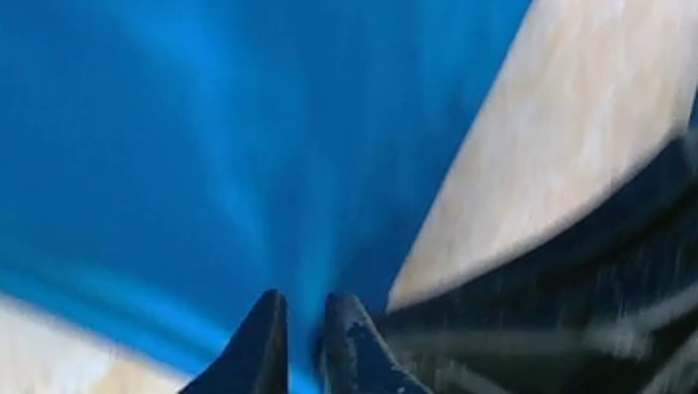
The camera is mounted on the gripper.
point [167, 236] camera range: 7.8 inches
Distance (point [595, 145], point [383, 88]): 7.4 inches
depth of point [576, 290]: 8.8 inches
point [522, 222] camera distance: 14.5 inches
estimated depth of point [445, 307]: 9.5 inches
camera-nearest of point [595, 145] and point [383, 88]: point [383, 88]
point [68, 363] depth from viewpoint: 7.4 inches
